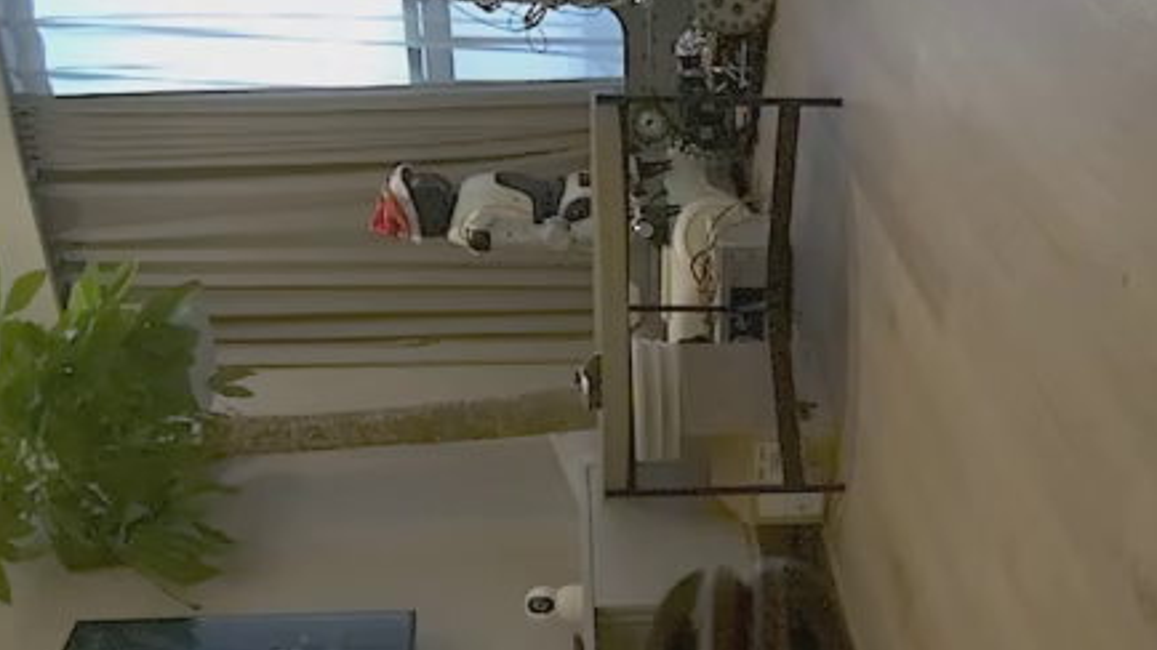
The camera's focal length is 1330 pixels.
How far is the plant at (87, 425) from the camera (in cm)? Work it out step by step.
Real size ~ 79.5 cm
Endpoints: (73, 567), (105, 265)
Apparent size = sqrt((105 - 73)**2 + (567 - 265)**2) = 304 px
Distance from the camera = focal length * real size / apparent size = 1330 * 79.5 / 304 = 347.8 cm
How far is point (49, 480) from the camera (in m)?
3.43
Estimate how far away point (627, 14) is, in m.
3.33
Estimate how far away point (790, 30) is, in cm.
299.1
